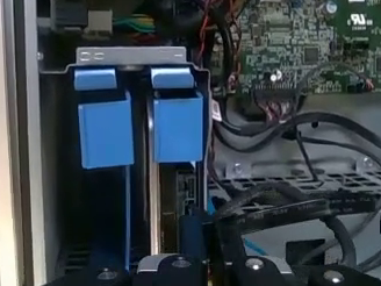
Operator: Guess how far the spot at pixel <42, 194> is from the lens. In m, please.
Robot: 0.174 metres.
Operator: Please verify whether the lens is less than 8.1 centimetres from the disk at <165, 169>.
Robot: No.
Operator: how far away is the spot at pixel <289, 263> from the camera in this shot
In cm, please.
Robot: 27.1 centimetres.
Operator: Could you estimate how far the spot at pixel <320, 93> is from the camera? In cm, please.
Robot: 34.5 centimetres.
